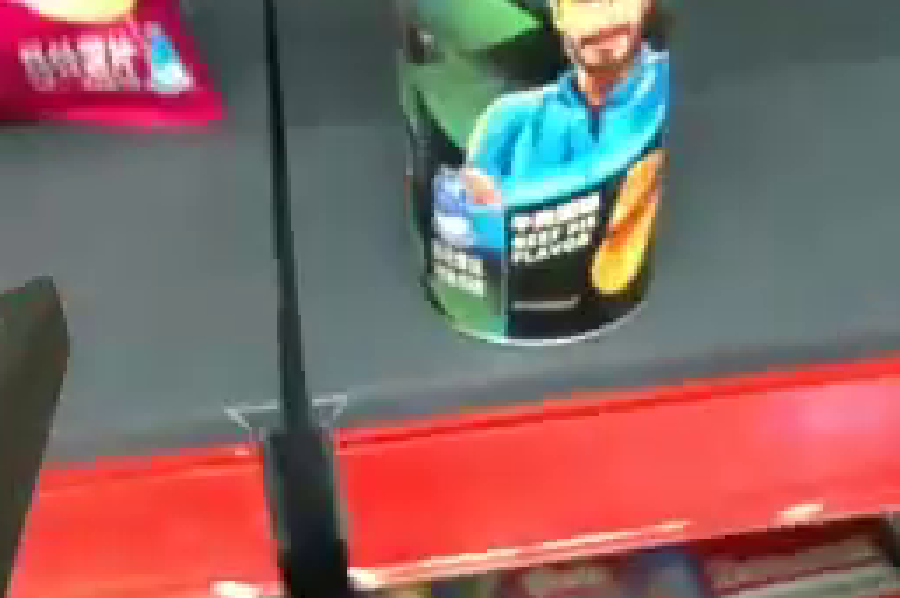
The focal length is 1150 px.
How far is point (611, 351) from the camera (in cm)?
28.5
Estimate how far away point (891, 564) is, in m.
0.689
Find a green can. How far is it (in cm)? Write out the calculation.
Pixel: (544, 43)
Edges: (404, 36), (667, 36)
Apparent span = 667 - 404 = 263 px
True span ≈ 5.7 cm
Distance from the camera = focal length · true span / apparent span = 1150 · 5.7 / 263 = 24.9 cm
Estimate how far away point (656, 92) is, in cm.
25.6
